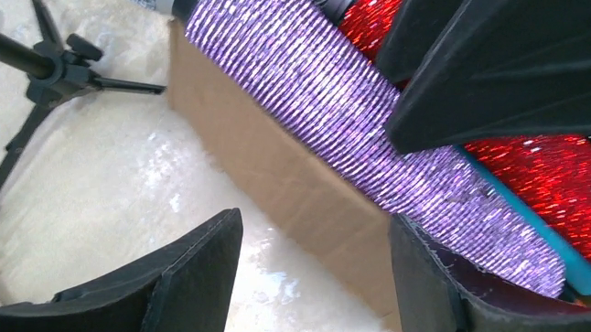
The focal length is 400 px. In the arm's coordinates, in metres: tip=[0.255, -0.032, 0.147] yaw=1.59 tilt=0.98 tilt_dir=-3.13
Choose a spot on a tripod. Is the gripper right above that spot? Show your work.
Tripod: at (54, 64)
Going straight down, the gripper lands at: (317, 219)
Error right in the image ≈ -0.166 m
Error up in the image ≈ 0.093 m
Image right, in the arm's axes = (cos(yaw), sin(yaw)) = (cos(1.59), sin(1.59)) = (-0.019, 1.000)
Image up, in the arm's axes = (-sin(yaw), cos(yaw)) = (-1.000, -0.019)
Move = error right * image right + error up * image up = -0.166 * (-0.019, 1.000) + 0.093 * (-1.000, -0.019) = (-0.090, -0.168) m
Target = tip + move = (0.255, -0.032) + (-0.090, -0.168) = (0.165, -0.200) m
Length of the move = sqrt((-0.090)^2 + (-0.168)^2) = 0.191 m
Lined up (within 0.02 m)? 0.191 >= 0.02, so no
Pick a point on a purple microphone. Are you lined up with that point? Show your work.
Purple microphone: at (256, 26)
Going straight down, the gripper lands at: (317, 219)
Error right in the image ≈ -0.020 m
Error up in the image ≈ 0.064 m
Image right, in the arm's axes = (cos(yaw), sin(yaw)) = (cos(1.59), sin(1.59)) = (-0.019, 1.000)
Image up, in the arm's axes = (-sin(yaw), cos(yaw)) = (-1.000, -0.019)
Move = error right * image right + error up * image up = -0.020 * (-0.019, 1.000) + 0.064 * (-1.000, -0.019) = (-0.064, -0.021) m
Target = tip + move = (0.255, -0.032) + (-0.064, -0.021) = (0.191, -0.053) m
Length of the move = sqrt((-0.064)^2 + (-0.021)^2) = 0.067 m
Lined up (within 0.02 m)? 0.067 >= 0.02, so no
